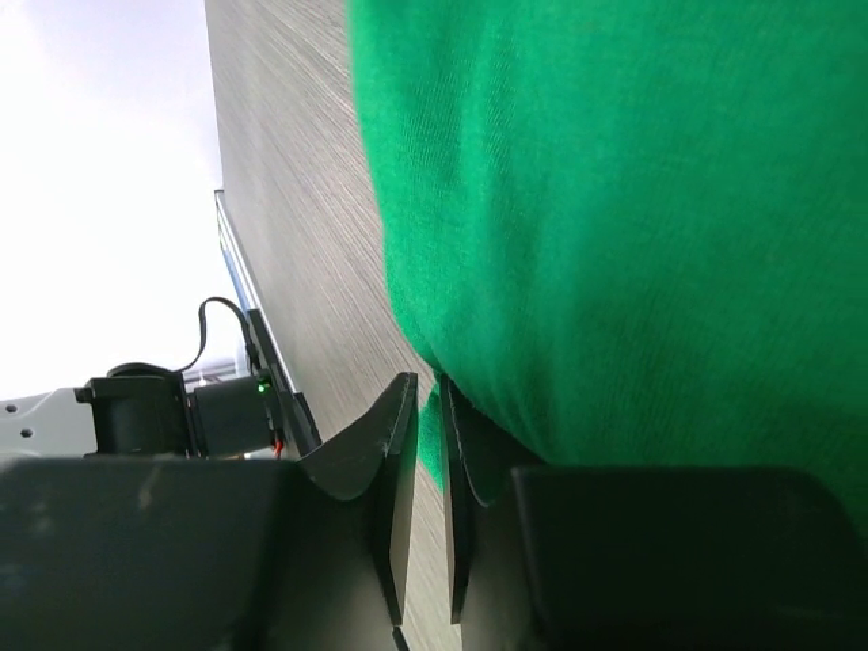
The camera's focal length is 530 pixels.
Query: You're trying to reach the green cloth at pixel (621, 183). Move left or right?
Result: right
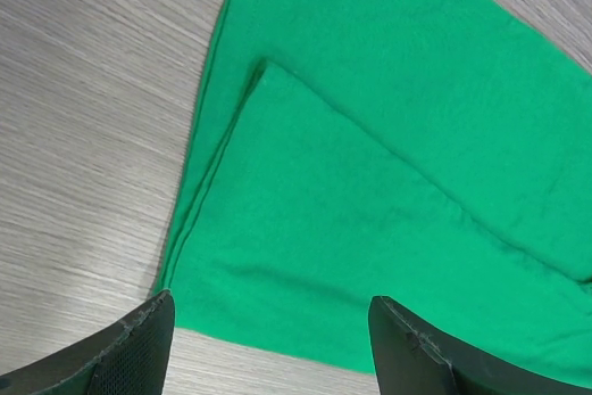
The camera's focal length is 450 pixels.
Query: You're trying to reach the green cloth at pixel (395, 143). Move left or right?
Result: right
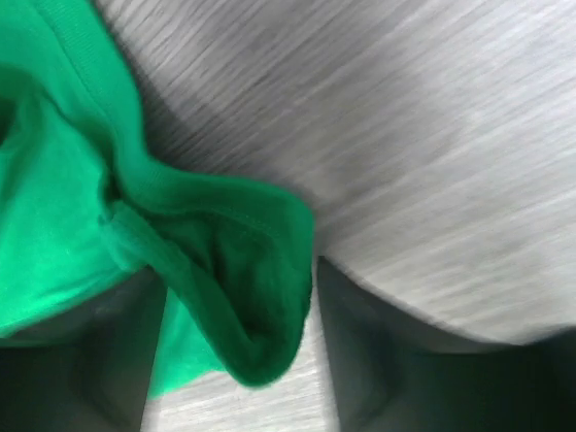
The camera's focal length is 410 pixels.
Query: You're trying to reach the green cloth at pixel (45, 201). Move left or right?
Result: left
